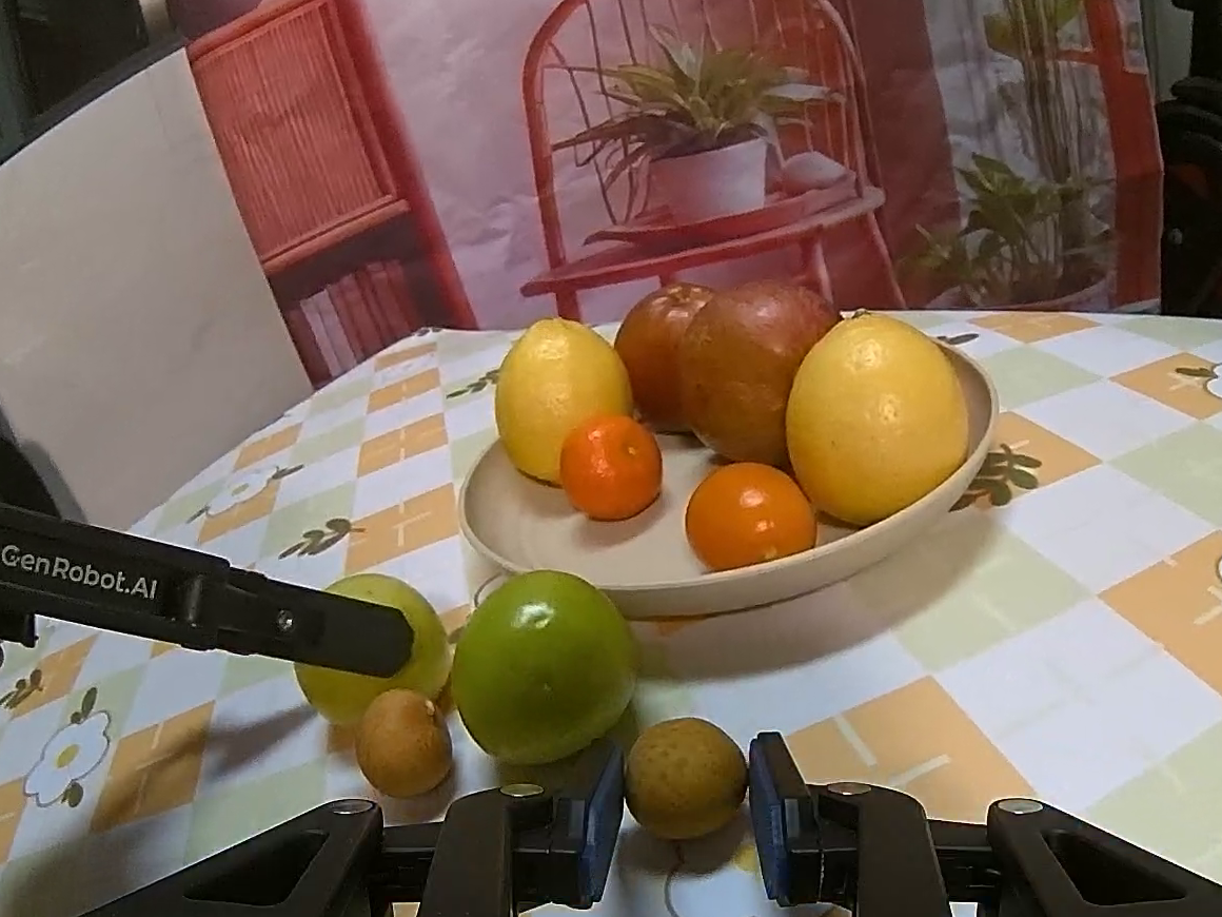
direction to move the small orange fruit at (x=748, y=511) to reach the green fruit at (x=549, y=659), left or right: left
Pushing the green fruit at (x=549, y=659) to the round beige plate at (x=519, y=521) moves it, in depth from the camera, farther
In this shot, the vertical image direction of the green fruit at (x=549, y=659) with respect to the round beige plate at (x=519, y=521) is down.
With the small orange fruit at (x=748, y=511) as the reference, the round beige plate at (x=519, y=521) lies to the left in the picture.
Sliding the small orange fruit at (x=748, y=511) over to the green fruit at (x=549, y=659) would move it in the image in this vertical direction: down.
